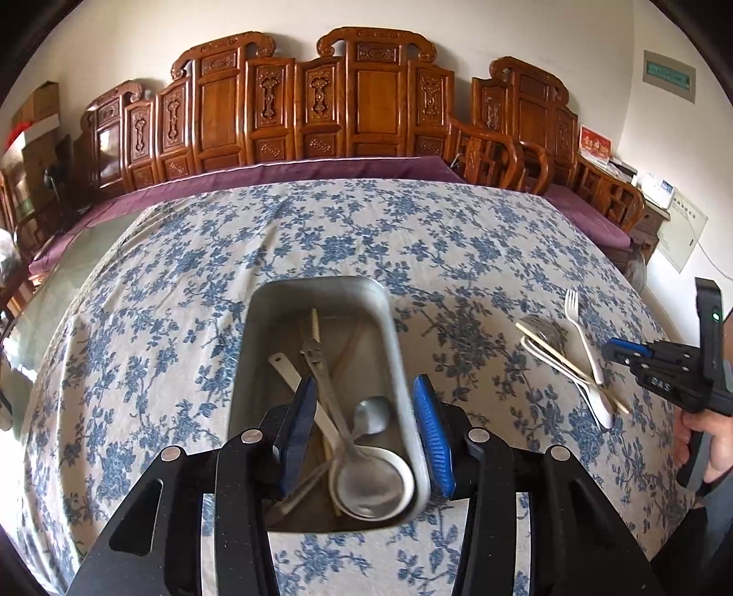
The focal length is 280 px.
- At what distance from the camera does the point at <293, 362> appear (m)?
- about 0.254 metres
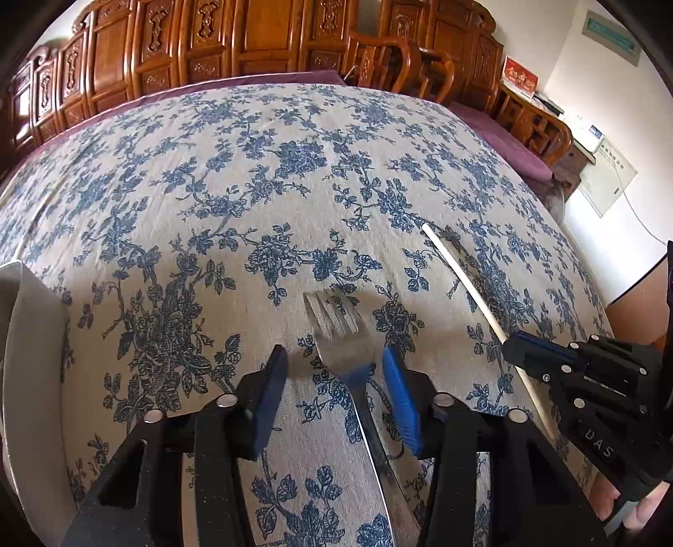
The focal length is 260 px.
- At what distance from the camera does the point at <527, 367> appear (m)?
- about 0.120 metres
